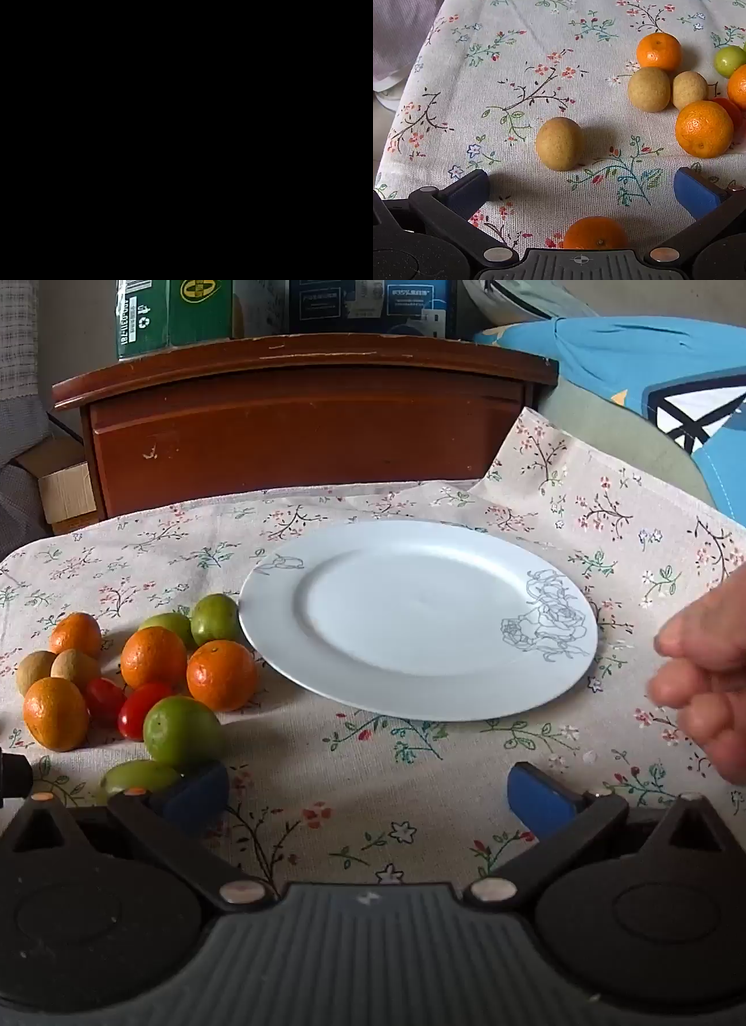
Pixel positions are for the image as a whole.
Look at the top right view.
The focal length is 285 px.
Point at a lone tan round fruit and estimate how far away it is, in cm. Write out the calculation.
Location: (560, 144)
Opposite edges: (559, 117), (559, 171)
Span in the image = 171 − 117 = 54 px
Actual span ≈ 2.9 cm
Distance from the camera = focal length × actual span ÷ span in the image = 285 × 2.9 ÷ 54 = 15.3 cm
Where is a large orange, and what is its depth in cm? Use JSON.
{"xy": [704, 128], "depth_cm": 14.2}
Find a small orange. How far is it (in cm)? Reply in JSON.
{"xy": [596, 233], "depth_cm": 11.2}
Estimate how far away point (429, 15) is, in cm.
43.4
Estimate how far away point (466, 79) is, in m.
0.20
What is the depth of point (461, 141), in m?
0.17
